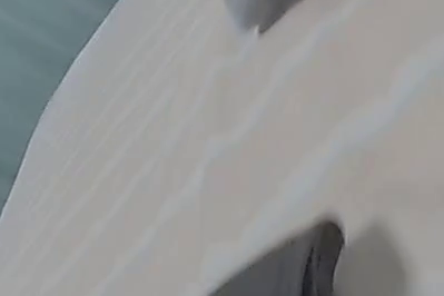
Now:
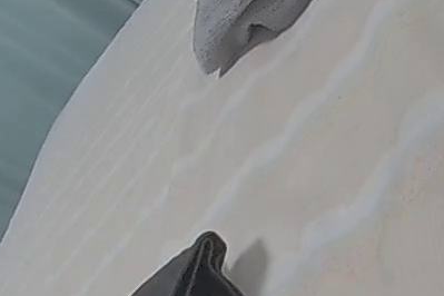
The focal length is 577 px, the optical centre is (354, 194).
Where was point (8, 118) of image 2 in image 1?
out of view
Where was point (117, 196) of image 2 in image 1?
[129, 185]
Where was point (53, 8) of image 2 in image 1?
out of view
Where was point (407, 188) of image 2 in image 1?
out of view
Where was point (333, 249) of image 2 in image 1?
out of view
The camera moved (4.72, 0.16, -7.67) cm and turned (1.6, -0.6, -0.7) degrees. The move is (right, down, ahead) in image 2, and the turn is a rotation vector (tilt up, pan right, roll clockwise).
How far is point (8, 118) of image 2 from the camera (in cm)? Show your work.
Match in image 1: out of view, so can't triangulate
Estimated depth ≈ 186.8 cm
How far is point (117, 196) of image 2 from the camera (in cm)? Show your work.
Match in image 1: (129, 185)
Lens distortion: too large to triangulate
Estimated depth ≈ 46.9 cm
